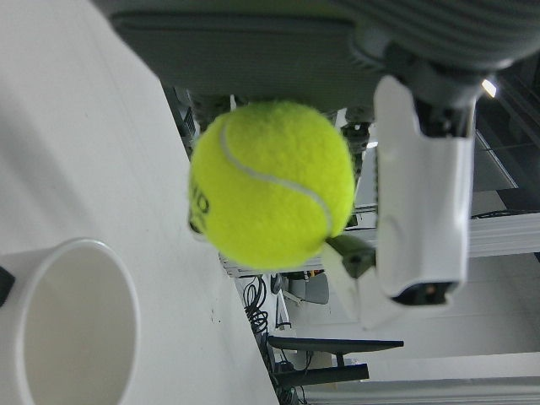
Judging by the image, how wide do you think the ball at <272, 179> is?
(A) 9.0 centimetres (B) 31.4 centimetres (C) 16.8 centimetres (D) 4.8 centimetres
D

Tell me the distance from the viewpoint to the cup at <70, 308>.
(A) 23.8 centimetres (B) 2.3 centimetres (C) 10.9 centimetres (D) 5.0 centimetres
A

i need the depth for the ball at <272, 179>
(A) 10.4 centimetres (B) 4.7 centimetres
A

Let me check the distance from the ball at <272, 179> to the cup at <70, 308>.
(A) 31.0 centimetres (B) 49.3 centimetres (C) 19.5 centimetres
C

